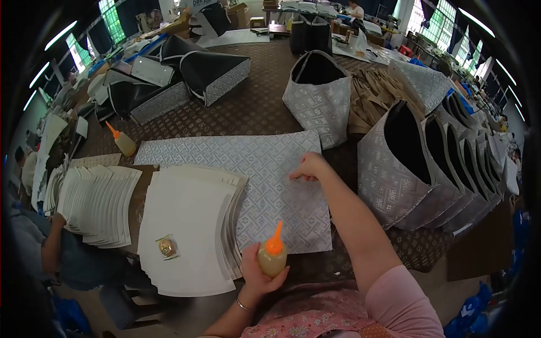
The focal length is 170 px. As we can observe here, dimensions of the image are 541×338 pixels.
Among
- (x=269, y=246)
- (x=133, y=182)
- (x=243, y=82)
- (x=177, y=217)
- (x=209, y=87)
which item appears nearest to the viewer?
(x=269, y=246)

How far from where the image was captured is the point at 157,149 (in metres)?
0.542

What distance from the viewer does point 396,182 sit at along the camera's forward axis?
27.0 centimetres

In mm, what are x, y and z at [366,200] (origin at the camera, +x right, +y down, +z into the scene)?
(228, 69, 374)

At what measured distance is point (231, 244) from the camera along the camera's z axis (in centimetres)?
39.1

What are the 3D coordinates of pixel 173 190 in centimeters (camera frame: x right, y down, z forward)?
(-28.1, 5.1, 43.1)

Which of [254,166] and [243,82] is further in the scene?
[243,82]

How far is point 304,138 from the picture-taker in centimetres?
52.9

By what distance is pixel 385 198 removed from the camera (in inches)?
11.97

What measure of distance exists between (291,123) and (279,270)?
0.468 m

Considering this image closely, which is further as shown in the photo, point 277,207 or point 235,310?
point 277,207

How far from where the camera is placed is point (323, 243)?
0.381 metres

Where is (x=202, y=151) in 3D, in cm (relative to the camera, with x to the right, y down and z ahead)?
(-23.0, -6.7, 53.0)

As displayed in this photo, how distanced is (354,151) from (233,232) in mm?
442

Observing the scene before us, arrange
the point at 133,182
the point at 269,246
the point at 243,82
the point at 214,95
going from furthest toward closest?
1. the point at 243,82
2. the point at 214,95
3. the point at 133,182
4. the point at 269,246

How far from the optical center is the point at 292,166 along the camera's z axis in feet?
1.654

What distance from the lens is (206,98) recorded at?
1.887 feet

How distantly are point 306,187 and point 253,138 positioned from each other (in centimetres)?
23.1

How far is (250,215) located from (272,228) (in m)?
0.064

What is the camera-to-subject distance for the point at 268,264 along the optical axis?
293 mm

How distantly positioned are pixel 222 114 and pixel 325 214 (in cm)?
49.8

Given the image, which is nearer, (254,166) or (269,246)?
(269,246)

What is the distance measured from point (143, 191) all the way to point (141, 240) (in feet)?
0.532
